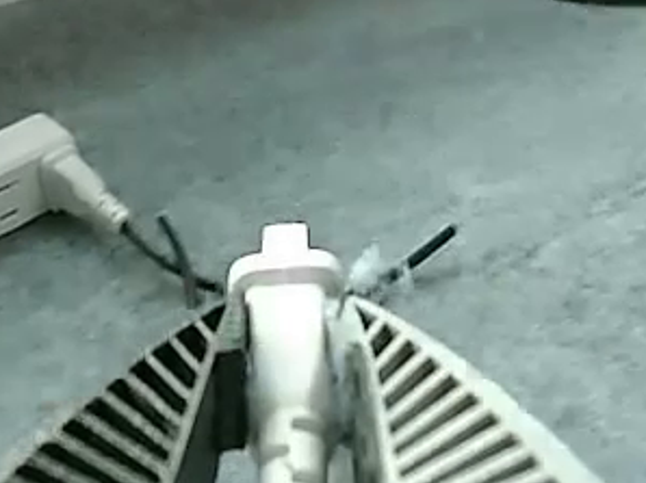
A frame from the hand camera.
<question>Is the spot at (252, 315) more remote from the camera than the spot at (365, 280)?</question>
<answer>No</answer>
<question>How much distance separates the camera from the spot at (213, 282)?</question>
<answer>31.7 cm</answer>
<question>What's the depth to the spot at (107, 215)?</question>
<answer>32.4 cm</answer>
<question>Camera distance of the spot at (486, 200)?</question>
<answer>35.8 cm</answer>
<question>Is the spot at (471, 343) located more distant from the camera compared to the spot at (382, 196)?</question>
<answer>No</answer>
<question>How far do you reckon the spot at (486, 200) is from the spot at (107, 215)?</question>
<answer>13.6 cm</answer>
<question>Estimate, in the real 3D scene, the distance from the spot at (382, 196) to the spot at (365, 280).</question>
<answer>4.8 cm</answer>
